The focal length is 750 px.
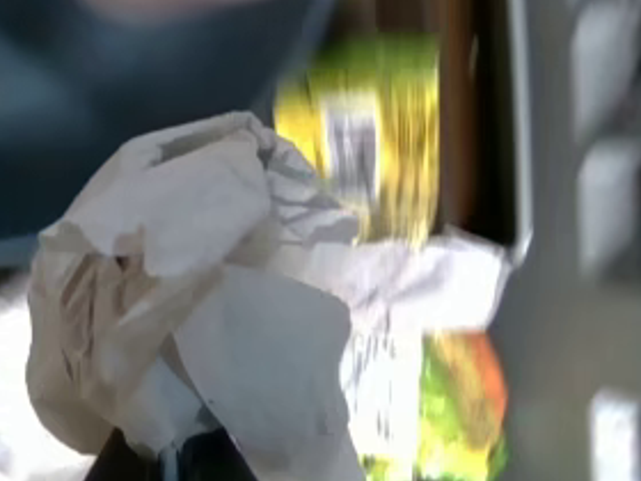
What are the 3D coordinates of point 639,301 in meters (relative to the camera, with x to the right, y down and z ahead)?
(0.084, 0.016, 0.225)

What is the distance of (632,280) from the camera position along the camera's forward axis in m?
0.230

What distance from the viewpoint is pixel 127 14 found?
0.733 feet

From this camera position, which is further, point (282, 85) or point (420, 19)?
point (420, 19)

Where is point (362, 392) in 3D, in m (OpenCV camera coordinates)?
(0.011, 0.045, 0.230)

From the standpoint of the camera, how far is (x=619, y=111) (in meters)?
0.227

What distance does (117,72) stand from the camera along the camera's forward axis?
0.224 m

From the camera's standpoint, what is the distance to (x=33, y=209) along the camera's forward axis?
19.3 centimetres

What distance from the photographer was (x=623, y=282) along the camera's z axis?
23.2 cm

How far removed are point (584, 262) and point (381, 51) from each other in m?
0.086

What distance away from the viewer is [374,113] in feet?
0.754

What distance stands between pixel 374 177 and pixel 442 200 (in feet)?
0.164

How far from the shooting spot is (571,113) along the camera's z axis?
233 mm

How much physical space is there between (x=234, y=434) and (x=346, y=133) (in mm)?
149

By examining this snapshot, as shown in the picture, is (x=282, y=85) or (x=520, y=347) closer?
(x=282, y=85)

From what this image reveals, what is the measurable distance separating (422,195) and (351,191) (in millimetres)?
21

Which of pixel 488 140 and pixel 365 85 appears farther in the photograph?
pixel 488 140

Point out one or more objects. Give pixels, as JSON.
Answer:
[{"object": "crumpled white tissue", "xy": [191, 292]}]
